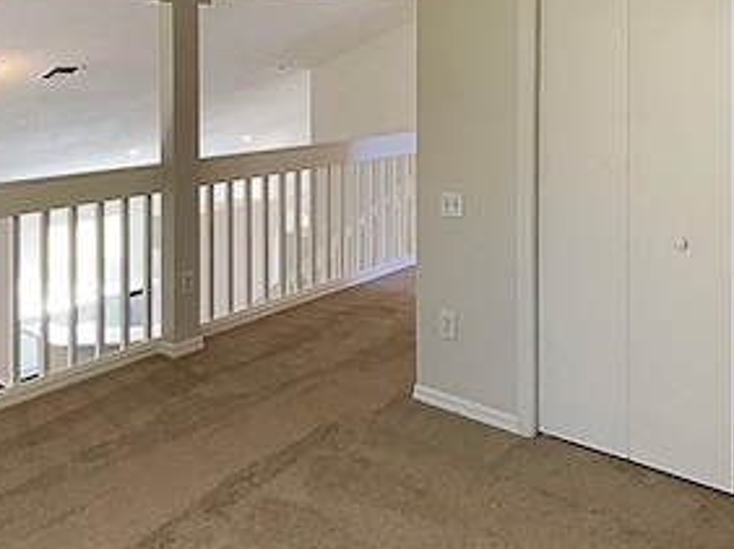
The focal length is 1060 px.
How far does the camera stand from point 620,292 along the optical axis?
3.76 meters

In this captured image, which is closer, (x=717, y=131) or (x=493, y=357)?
(x=717, y=131)

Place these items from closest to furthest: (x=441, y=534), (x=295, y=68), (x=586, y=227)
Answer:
(x=441, y=534) < (x=586, y=227) < (x=295, y=68)

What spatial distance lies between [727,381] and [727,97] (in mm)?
896

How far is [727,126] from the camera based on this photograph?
134 inches

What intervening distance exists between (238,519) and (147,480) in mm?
466

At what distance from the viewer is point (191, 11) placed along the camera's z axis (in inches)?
195

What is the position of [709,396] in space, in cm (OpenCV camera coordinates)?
(111, 40, 354)

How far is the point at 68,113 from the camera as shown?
708cm

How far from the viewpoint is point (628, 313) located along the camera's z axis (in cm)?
374

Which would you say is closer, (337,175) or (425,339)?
(425,339)

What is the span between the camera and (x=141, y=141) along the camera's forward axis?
8.71 metres

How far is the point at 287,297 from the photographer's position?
6.29 m

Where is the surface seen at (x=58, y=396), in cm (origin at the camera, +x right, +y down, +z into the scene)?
(-132, 52, 445)

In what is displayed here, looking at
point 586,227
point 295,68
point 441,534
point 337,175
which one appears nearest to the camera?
point 441,534

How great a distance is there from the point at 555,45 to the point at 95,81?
3655 millimetres

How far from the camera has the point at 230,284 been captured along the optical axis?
5989 mm

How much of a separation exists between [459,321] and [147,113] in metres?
4.29

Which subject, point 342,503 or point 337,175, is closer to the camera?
point 342,503

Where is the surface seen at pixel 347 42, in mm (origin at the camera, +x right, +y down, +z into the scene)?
(-156, -1741, 8066)

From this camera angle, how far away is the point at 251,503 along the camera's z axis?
11.0ft

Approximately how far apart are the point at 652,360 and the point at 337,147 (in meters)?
3.33

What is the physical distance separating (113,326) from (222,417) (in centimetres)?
579
